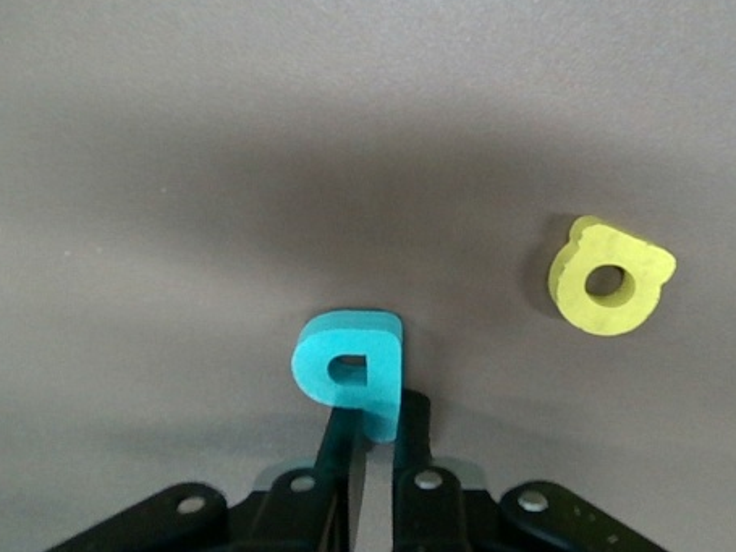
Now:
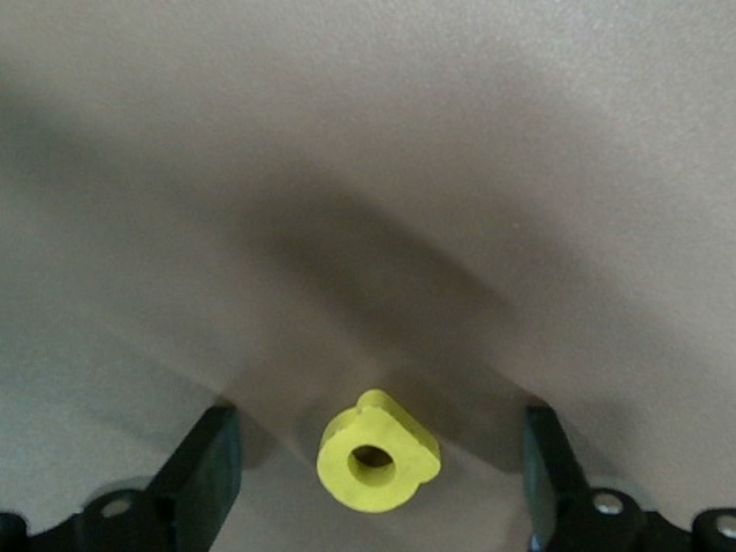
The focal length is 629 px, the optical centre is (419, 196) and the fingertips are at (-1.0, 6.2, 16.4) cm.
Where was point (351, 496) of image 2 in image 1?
[601, 323]
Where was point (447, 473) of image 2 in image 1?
[680, 270]
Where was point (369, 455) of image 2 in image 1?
[599, 283]
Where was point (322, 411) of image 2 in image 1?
[541, 257]
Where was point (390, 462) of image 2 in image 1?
[623, 279]
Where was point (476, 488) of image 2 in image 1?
[709, 278]
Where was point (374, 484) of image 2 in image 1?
[618, 304]
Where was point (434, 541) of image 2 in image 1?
[691, 345]
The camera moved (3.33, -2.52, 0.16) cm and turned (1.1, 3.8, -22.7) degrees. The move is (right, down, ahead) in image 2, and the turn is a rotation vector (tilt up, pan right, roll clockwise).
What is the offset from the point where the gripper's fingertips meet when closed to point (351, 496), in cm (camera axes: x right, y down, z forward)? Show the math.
Same point in image 1: (601, 323)
Lens distortion: small
Without the rotation = (601, 323) rotated by (-1.1, -3.8, 22.7) degrees = (494, 385)
Disparity in x = 494 - 351 = 143 px
Pixels from centre = 494 - 419 = 75 px
Depth = (focal length * move right - pixels from centre * move ahead) / disparity = (629 * 3.33 - 75 * 0.16) / 143 = (2094.57 - 12) / 143 = 2082.57 / 143 = 14.6 cm
Right of the camera = (x - centre x) * depth / focal length = (351 - 419) * 14.6 / 629 = -1.6 cm
Down from the camera = (y - centre y) * depth / focal length = (496 - 196) * 14.6 / 629 = 7.0 cm
Offset = (right, down, depth) - fingertips = (-1.6, 7.0, 14.6) - (-1.0, 6.2, 16.4) = (-0.6, 0.8, -1.8) cm
Would the fingertips close on that exact spot? yes
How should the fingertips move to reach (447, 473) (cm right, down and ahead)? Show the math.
Same point in image 1: (680, 270)
Lens distortion: small
Without the rotation = (680, 270) rotated by (-1.1, -3.8, 22.7) degrees = (585, 365)
Disparity in x = 585 - 447 = 138 px
Pixels from centre = 585 - 419 = 166 px
Depth = (focal length * move right - pixels from centre * move ahead) / disparity = (629 * 3.33 - 166 * 0.16) / 138 = (2094.57 - 26.56) / 138 = 2068.01 / 138 = 15.0 cm
Right of the camera = (x - centre x) * depth / focal length = (447 - 419) * 15.0 / 629 = 0.7 cm
Down from the camera = (y - centre y) * depth / focal length = (473 - 196) * 15.0 / 629 = 6.6 cm
Offset = (right, down, depth) - fingertips = (0.7, 6.6, 15.0) - (-1.0, 6.2, 16.4) = (1.7, 0.4, -1.4) cm
Would the fingertips close on that exact spot? yes
